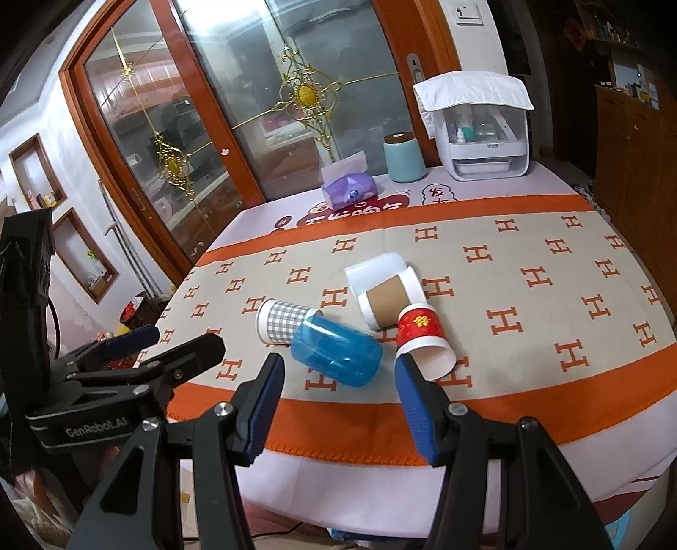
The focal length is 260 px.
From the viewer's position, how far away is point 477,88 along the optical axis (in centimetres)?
40.2

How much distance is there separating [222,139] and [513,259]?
947mm

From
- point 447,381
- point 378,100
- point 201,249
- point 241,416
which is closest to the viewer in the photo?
point 241,416

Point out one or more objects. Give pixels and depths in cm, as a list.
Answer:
- white cup (375,269): 37.8 cm
- blue plastic cup (337,353): 29.6 cm
- red paper cup (423,339): 25.6 cm
- brown-sleeved cup (389,298): 32.8 cm
- grey checked paper cup (284,322): 35.3 cm

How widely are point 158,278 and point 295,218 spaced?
120.2 cm

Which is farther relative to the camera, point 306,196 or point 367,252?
point 306,196

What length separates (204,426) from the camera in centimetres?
6.7

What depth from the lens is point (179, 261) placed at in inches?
50.54

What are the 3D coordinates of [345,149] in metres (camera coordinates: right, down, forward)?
(0.018, -0.474, 0.778)

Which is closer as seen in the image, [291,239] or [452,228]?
[452,228]

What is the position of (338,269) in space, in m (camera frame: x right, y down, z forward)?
(-0.002, -0.042, 0.491)

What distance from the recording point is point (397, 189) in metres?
0.664

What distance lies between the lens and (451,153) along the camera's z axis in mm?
539

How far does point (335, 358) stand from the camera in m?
0.295

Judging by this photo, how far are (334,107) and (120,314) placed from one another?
165.1cm

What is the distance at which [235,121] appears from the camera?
2.342 ft

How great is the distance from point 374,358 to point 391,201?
1.512 feet

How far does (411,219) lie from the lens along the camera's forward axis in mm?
534
